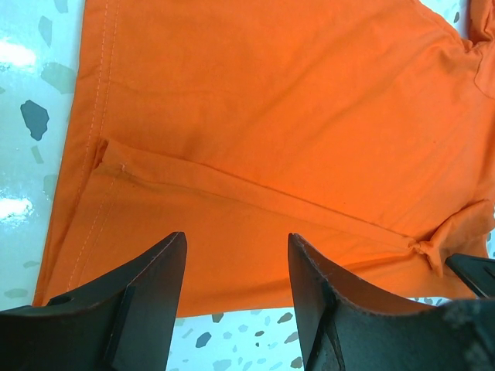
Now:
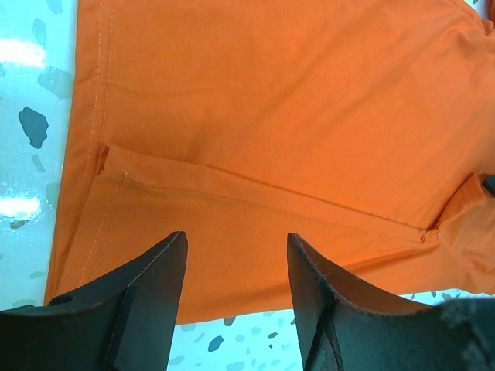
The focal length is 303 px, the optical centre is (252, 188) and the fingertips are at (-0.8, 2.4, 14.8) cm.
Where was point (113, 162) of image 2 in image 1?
[111, 156]
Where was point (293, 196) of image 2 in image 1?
[282, 197]
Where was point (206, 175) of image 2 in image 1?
[200, 172]
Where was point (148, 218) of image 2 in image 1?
[143, 212]
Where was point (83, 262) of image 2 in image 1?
[77, 252]
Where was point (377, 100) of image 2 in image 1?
[364, 109]
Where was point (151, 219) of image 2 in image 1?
[146, 213]
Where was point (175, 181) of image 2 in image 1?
[170, 177]
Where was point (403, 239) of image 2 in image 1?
[387, 244]
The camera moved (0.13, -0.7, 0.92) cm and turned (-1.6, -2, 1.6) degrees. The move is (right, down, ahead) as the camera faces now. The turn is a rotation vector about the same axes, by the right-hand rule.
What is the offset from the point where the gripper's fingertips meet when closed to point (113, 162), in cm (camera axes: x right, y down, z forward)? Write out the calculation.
Same point in image 1: (111, 156)
Lens distortion: small
Without the rotation = (111, 156) rotated by (1.6, 2, -1.6) degrees = (122, 152)
Shift in y = 152 - 162 = -10 px
Pixels from centre = 152 - 188 = -36 px
Depth = (focal length * move down - pixels from centre * move ahead) / shift = (303 * (-0.7) - (-36) * 0.92) / (-10) = (-212.1 - (-33.12)) / (-10) = -178.98 / (-10) = 17.9 cm
Right of the camera = (x - centre x) * depth / focal length = (113 - 252) * 17.9 / 303 = -8.2 cm
Down from the camera = (y - centre y) * depth / focal length = (162 - 188) * 17.9 / 303 = -1.5 cm
Offset = (right, down, depth) - fingertips = (-8.2, -1.5, 17.9) - (-0.8, 2.4, 14.8) = (-7.4, -3.9, 3.1) cm
Would closing now pinch that exact spot? no
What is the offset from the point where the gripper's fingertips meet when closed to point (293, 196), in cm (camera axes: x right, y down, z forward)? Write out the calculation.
Same point in image 1: (282, 197)
Lens distortion: small
Without the rotation = (282, 197) rotated by (1.6, 2, -1.6) degrees = (293, 188)
Shift in y = 188 - 196 = -8 px, too small to triangulate
Estimated depth: about 25.5 cm
Right of the camera = (x - centre x) * depth / focal length = (293 - 252) * 25.5 / 303 = 3.5 cm
Down from the camera = (y - centre y) * depth / focal length = (196 - 188) * 25.5 / 303 = 0.7 cm
Offset = (right, down, depth) - fingertips = (3.5, 0.7, 25.5) - (-0.8, 2.4, 14.8) = (4.3, -1.7, 10.7) cm
Would closing now pinch that exact spot? no
